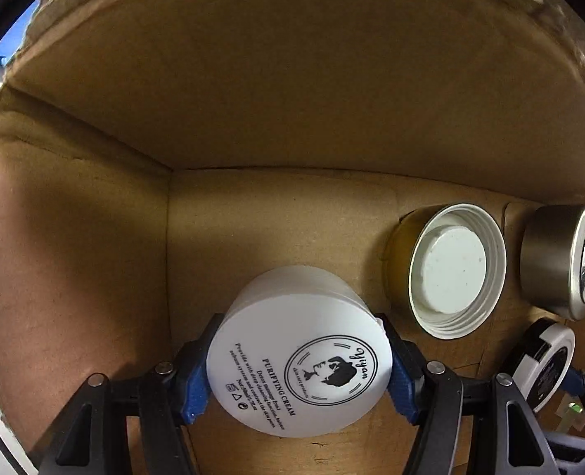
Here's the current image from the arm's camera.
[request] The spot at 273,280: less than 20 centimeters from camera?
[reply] Yes.
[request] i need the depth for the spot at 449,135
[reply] Roughly 7 centimeters.
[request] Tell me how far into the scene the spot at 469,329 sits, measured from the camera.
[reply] Roughly 9 centimeters.
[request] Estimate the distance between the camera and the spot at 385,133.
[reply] Roughly 8 centimeters.
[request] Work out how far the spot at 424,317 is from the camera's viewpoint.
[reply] Roughly 10 centimeters.
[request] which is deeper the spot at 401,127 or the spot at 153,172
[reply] The spot at 153,172.
